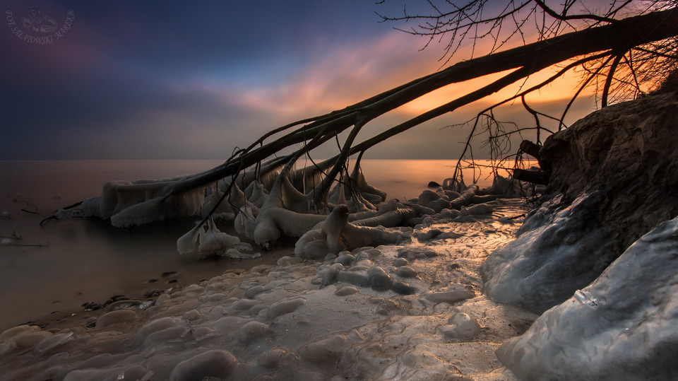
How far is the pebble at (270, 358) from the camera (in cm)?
106.7
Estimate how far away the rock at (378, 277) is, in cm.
171.9
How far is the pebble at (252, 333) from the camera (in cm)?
125.0
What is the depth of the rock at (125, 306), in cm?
193.8
